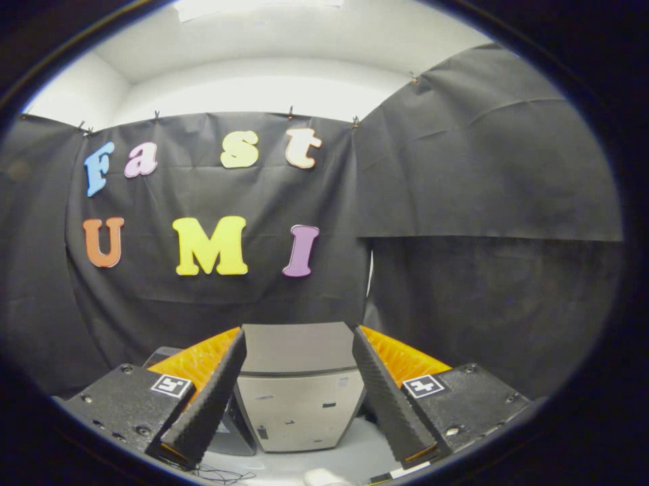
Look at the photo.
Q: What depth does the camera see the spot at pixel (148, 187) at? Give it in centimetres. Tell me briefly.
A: Measured from the camera, the spot at pixel (148, 187) is 38.9 cm away.
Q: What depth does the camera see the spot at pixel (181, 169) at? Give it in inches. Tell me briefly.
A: From the lens, the spot at pixel (181, 169) is about 16.2 in away.
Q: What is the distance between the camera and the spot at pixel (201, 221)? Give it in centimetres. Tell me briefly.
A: From where the picture was taken, the spot at pixel (201, 221) is about 44.0 cm away.
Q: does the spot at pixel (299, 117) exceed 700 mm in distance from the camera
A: no
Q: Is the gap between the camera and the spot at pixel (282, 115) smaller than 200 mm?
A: no
